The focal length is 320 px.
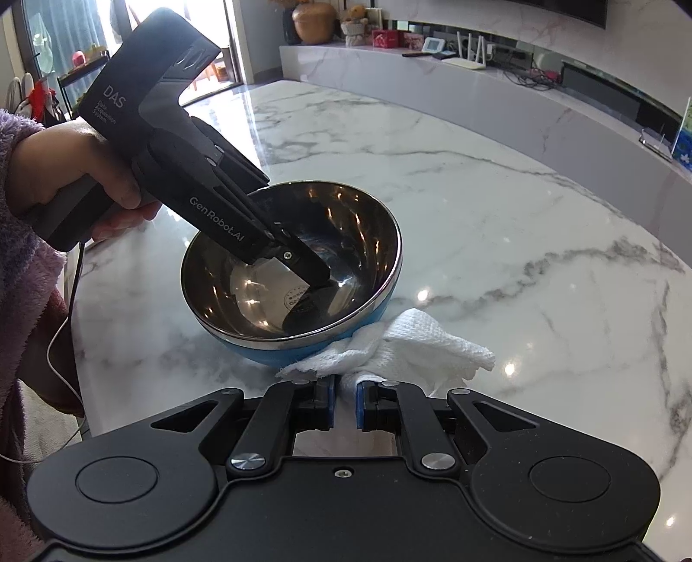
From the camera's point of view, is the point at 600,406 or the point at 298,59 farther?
the point at 298,59

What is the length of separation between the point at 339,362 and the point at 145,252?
287 mm

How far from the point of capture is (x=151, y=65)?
10.9 centimetres

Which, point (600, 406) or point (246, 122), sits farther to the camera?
point (246, 122)

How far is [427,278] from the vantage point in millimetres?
250

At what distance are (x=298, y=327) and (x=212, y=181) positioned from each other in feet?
0.33

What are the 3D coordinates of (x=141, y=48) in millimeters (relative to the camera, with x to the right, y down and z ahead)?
(-100, -120, 101)

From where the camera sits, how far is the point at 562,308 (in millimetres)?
219

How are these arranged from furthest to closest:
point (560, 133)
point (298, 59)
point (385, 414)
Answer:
1. point (298, 59)
2. point (560, 133)
3. point (385, 414)

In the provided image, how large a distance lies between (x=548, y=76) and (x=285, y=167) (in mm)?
1610

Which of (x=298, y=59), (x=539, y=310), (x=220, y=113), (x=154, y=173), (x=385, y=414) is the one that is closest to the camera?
(x=385, y=414)

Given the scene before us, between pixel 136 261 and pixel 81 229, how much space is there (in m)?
0.13

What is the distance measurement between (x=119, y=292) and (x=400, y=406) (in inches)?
12.01

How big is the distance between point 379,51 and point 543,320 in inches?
71.73

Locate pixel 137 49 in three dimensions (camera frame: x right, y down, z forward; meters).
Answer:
(-0.102, -0.119, 0.101)

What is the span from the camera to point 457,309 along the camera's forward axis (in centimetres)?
22.8

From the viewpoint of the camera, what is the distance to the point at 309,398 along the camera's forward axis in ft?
0.32

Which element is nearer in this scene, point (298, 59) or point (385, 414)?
point (385, 414)

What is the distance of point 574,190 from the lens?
0.33 m

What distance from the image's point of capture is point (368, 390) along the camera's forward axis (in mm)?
101

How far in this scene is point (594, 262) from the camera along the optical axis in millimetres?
247

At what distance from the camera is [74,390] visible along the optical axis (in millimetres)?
202

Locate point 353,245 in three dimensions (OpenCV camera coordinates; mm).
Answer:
(6, -28, 203)
